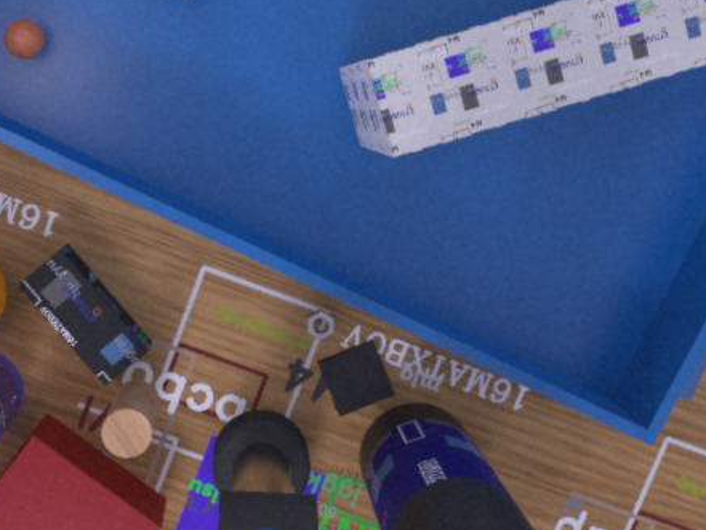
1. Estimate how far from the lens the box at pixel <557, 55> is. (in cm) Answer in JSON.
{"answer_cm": 59.1}
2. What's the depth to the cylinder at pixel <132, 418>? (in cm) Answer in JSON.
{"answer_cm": 69.2}
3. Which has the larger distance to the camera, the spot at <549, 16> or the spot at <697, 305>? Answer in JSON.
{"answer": "spot at <697, 305>"}
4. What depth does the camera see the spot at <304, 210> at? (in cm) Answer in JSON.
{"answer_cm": 75.4}
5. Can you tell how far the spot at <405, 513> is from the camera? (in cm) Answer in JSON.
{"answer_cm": 62.7}
